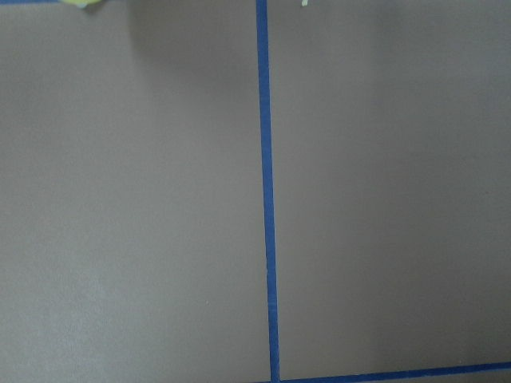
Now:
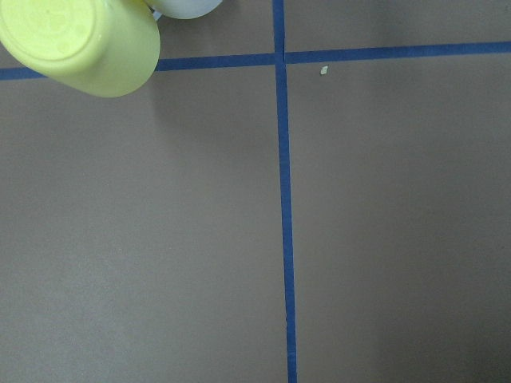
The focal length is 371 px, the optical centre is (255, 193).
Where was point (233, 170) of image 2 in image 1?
[212, 106]
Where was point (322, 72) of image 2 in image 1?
[303, 3]
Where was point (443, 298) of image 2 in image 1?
[427, 245]
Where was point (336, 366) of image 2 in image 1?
[318, 317]
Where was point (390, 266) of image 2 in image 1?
[374, 211]
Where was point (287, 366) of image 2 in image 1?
[267, 317]
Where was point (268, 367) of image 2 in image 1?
[248, 318]
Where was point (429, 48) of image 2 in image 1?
out of view
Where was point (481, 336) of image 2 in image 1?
[467, 286]
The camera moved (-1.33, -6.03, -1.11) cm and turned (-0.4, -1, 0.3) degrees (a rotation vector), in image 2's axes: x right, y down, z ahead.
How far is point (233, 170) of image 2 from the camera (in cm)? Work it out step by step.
Same point in image 1: (212, 106)
Lens distortion: small
Without the rotation = (212, 106) rotated by (0.4, 1, -0.3) degrees = (218, 104)
Shift in y = 104 - 170 = -66 px
Pixels from centre = 104 - 193 = -89 px
Depth = (focal length * move down - pixels from centre * move ahead) / shift = (371 * (-6.03) - (-89) * (-1.11)) / (-66) = (-2237.13 - 98.79) / (-66) = -2335.92 / (-66) = 35.4 cm
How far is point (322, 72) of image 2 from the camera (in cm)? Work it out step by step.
Same point in image 1: (303, 3)
Lens distortion: small
Without the rotation = (303, 3) rotated by (0.4, 1, -0.3) degrees = (309, -1)
Shift in y = -1 - 72 = -73 px
Pixels from centre = -1 - 193 = -194 px
Depth = (focal length * move down - pixels from centre * move ahead) / shift = (371 * (-6.03) - (-194) * (-1.11)) / (-73) = (-2237.13 - 215.34) / (-73) = -2452.47 / (-73) = 33.6 cm
